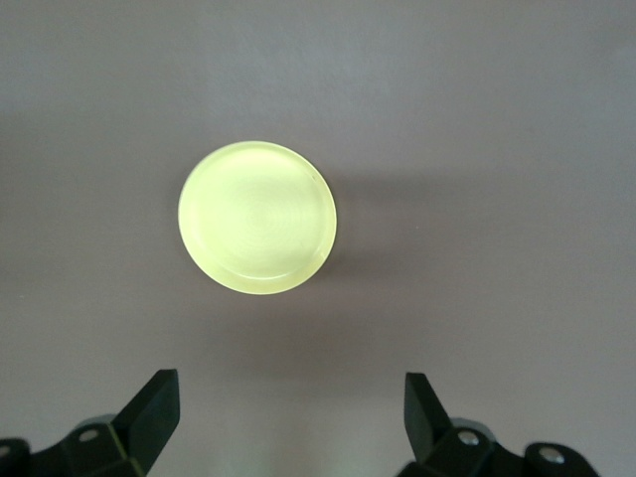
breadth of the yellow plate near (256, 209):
187 mm
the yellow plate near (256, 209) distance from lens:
462 mm
